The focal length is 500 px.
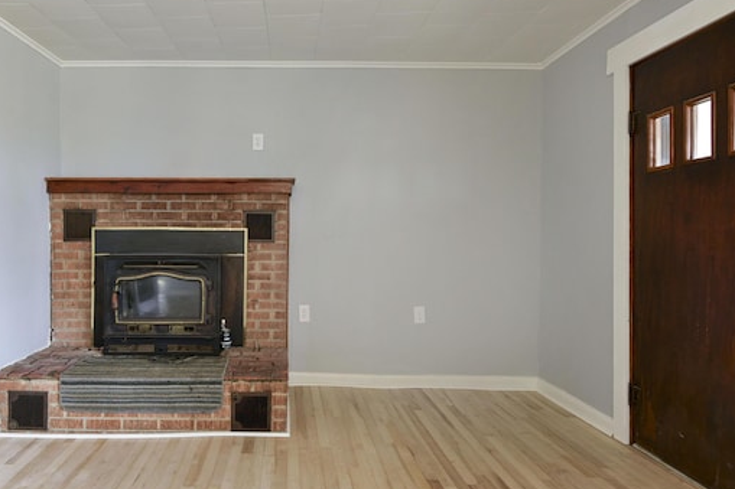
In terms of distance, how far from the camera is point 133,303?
3.07 metres

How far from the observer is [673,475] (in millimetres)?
2278

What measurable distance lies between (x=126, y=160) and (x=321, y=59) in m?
1.52

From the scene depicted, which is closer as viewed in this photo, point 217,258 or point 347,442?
point 347,442

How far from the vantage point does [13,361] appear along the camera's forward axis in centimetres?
278

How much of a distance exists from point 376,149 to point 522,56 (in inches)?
45.2

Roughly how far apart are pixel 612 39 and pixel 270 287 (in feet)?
8.13

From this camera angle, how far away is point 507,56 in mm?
3357

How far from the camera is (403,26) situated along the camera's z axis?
2.85 m

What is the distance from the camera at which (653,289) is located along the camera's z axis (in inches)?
96.7

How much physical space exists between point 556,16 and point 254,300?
247 cm

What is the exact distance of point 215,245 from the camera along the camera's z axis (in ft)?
10.6

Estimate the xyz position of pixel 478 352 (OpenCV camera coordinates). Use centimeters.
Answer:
(78, 76, 354)

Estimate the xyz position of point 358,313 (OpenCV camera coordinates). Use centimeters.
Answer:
(-6, 49, 350)

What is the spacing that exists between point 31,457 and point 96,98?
229 centimetres

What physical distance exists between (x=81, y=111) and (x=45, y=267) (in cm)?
109

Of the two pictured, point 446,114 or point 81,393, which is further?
point 446,114

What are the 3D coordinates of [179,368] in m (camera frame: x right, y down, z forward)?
(-1.06, 0.70, 2.78)

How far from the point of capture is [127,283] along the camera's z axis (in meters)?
3.08

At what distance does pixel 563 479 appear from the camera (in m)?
2.23

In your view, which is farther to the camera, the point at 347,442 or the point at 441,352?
the point at 441,352
